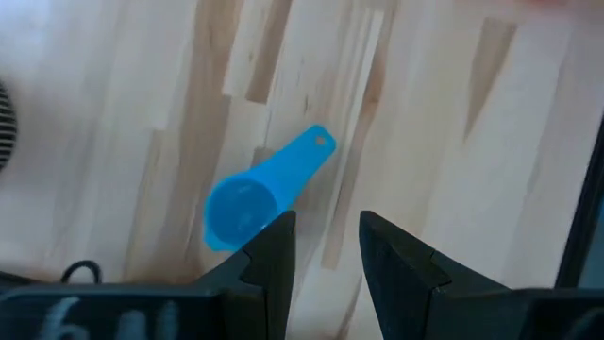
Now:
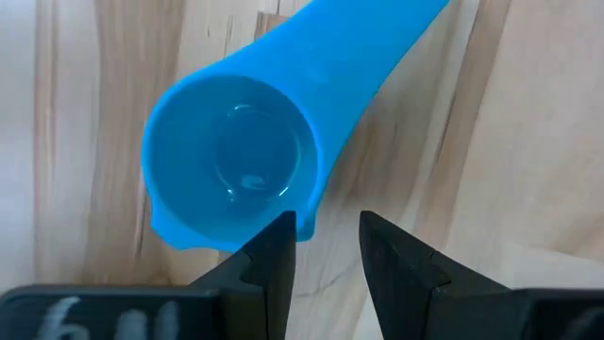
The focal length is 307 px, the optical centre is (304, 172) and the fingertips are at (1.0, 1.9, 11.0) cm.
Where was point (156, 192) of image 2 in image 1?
[211, 223]
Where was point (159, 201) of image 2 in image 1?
[212, 227]
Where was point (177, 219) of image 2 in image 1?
[216, 237]
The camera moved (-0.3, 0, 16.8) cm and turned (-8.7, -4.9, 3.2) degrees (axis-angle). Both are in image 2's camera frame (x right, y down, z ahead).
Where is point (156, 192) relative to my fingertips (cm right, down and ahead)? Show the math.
Match in image 1: (211, 223)
Lens distortion: small
Corrected for the turn = (211, 223) rotated by (8.7, 4.9, -3.2) degrees = (242, 180)
Shift in x = 242 - 156 = 86 px
Pixels from centre = 242 - 304 = -62 px
Depth = (focal length * move right - pixels from centre * move ahead) / shift = (307 * (-0.3) - (-62) * 16.8) / 86 = (-92.1 - (-1041.6)) / 86 = 949.5 / 86 = 11.0 cm
Right of the camera = (x - centre x) * depth / focal length = (156 - 304) * 11.0 / 307 = -5.3 cm
Down from the camera = (y - centre y) * depth / focal length = (192 - 172) * 11.0 / 307 = 0.7 cm
Offset = (right, down, depth) - fingertips = (-5.3, 0.7, 11.0) - (1.0, 1.9, 11.0) = (-6.3, -1.2, 0.0) cm
Between the fingers? no
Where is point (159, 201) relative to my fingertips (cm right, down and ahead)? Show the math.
Match in image 1: (212, 227)
Lens distortion: small
Corrected for the turn = (212, 227) rotated by (8.7, 4.9, -3.2) degrees = (243, 183)
Shift in x = 243 - 159 = 84 px
Pixels from centre = 243 - 304 = -61 px
Depth = (focal length * move right - pixels from centre * move ahead) / shift = (307 * (-0.3) - (-61) * 16.8) / 84 = (-92.1 - (-1024.8)) / 84 = 932.7 / 84 = 11.1 cm
Right of the camera = (x - centre x) * depth / focal length = (159 - 304) * 11.1 / 307 = -5.2 cm
Down from the camera = (y - centre y) * depth / focal length = (201 - 172) * 11.1 / 307 = 1.0 cm
Offset = (right, down, depth) - fingertips = (-5.2, 1.0, 11.1) - (1.0, 1.9, 11.0) = (-6.2, -0.9, 0.1) cm
Between the fingers? no
